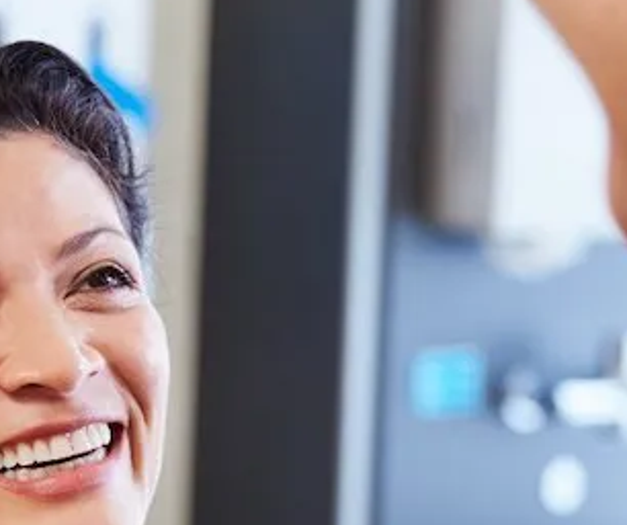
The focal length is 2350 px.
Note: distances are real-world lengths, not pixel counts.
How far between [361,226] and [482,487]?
0.45m

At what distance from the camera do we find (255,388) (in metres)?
3.30

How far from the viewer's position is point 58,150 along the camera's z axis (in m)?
1.64

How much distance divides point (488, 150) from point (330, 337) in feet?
1.12

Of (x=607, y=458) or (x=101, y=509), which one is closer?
(x=101, y=509)

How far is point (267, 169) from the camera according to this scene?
10.8 feet

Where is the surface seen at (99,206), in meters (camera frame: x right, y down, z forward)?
(-0.15, -0.04, 1.64)

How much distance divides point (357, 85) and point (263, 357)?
1.32ft

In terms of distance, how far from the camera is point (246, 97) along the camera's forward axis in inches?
130

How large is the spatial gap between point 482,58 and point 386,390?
481mm

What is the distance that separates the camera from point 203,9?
336 cm

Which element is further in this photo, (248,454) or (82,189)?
(248,454)

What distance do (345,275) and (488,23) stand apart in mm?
409

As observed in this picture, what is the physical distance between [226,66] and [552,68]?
46cm

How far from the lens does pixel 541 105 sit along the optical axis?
3328 mm

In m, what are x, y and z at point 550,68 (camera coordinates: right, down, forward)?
(0.34, -0.27, 3.34)

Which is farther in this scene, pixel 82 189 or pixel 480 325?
pixel 480 325

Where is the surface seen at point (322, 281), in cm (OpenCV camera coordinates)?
(1, 3, 324)

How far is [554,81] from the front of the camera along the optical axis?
11.0 ft

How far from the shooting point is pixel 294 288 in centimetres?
326

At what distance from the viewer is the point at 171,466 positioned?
11.0ft
